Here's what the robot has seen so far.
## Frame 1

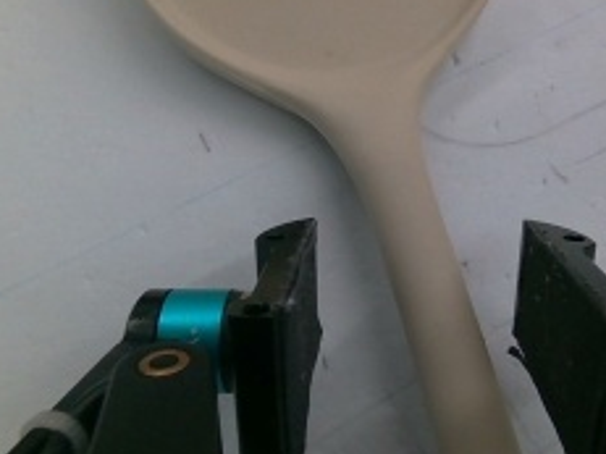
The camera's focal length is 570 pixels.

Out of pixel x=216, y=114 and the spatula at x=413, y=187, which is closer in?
the spatula at x=413, y=187
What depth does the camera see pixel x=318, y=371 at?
109 mm
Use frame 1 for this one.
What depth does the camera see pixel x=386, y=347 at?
110 mm
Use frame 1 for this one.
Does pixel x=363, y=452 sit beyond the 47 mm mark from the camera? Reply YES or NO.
YES
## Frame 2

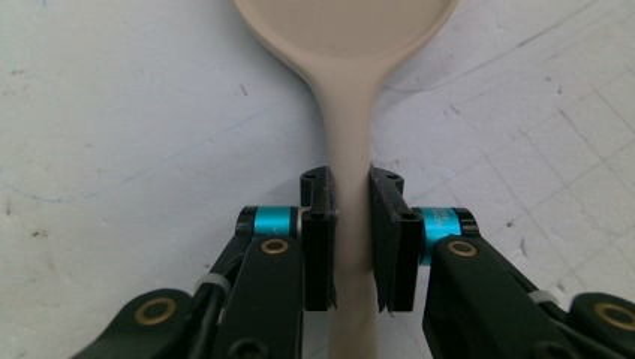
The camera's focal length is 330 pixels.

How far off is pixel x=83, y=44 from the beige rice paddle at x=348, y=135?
115 mm
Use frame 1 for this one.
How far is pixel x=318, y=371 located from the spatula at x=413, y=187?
40 mm
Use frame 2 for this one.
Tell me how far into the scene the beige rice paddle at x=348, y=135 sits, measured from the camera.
95 mm
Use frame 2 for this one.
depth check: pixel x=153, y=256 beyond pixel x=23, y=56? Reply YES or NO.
NO
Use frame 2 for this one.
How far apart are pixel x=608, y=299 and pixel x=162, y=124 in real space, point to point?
130 mm
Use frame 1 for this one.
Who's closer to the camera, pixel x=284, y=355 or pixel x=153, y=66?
pixel x=284, y=355
